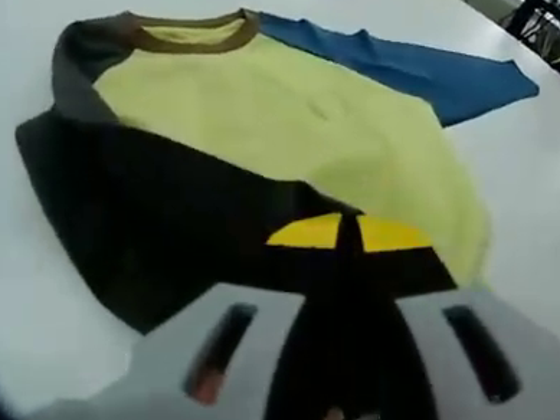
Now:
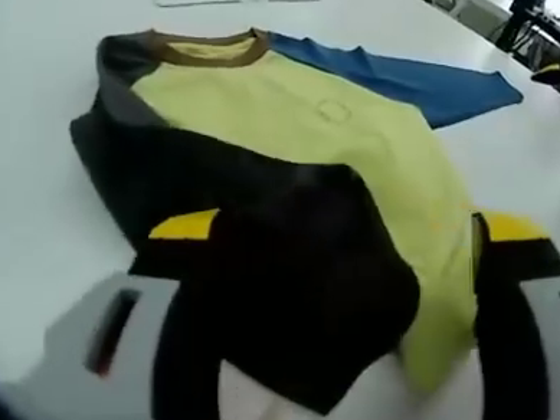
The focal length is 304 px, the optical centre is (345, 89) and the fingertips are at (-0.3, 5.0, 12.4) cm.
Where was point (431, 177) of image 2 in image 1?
[439, 183]
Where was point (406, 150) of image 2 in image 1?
[411, 152]
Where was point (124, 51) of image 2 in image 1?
[91, 37]
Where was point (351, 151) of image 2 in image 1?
[346, 154]
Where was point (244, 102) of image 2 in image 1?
[224, 96]
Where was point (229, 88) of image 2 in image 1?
[208, 79]
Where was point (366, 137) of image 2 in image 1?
[364, 136]
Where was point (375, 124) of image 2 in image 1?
[376, 121]
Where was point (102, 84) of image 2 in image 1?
[57, 78]
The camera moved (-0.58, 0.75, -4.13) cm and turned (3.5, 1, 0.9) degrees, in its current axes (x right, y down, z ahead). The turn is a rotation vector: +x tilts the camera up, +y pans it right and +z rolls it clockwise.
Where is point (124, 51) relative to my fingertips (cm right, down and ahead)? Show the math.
Match in image 1: (91, 37)
Lens distortion: too large to triangulate
Depth ≈ 21.3 cm
Right of the camera ≈ -19.3 cm
Down from the camera ≈ -3.4 cm
From the fingertips = (right, down, depth) - fingertips = (-19.3, -3.4, 21.3) - (-0.3, 5.0, 12.4) = (-19.0, -8.4, 8.9) cm
Between the fingers? no
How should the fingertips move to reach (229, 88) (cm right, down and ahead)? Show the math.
Match in image 1: (208, 79)
Lens distortion: too large to triangulate
Depth ≈ 25.1 cm
Right of the camera ≈ -10.1 cm
Down from the camera ≈ -0.1 cm
From the fingertips = (right, down, depth) - fingertips = (-10.1, -0.1, 25.1) - (-0.3, 5.0, 12.4) = (-9.8, -5.1, 12.7) cm
Between the fingers? no
